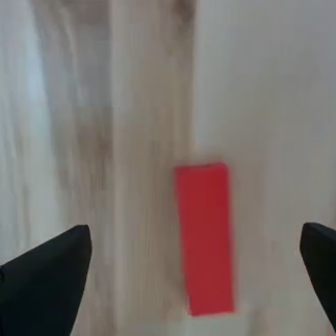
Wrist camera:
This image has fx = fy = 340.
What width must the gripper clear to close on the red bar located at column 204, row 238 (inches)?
Approx. 1.2 inches

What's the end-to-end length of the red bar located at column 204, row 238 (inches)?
Approx. 3.5 inches

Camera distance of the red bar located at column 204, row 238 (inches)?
Approx. 7.5 inches

